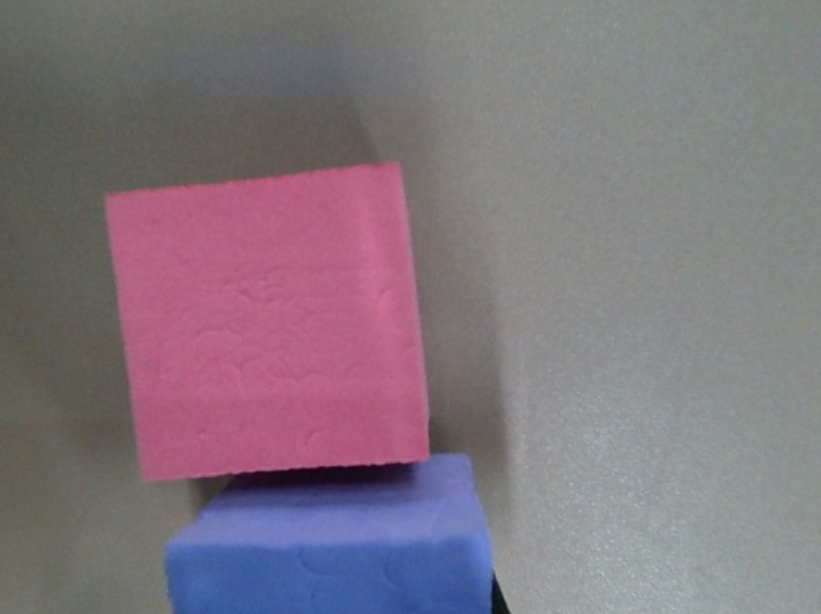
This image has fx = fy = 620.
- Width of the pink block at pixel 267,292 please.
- approximately 5.8 cm
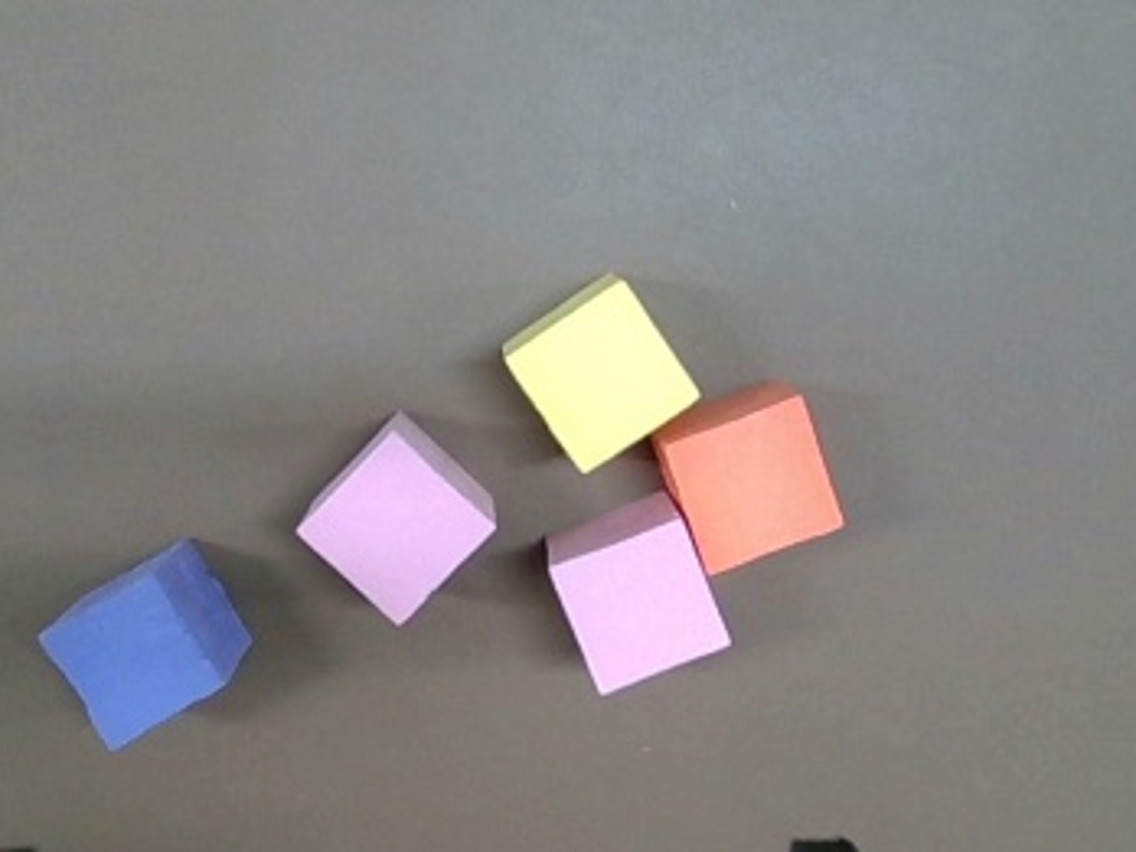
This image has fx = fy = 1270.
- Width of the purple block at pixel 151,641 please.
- approximately 7.5 cm
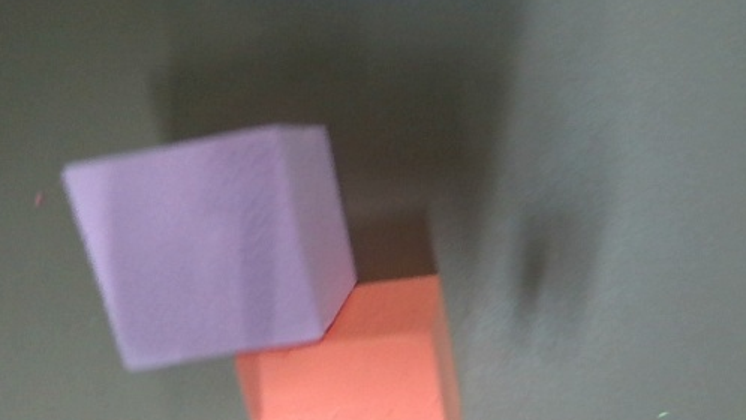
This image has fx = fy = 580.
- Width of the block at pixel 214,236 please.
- approximately 7.7 cm
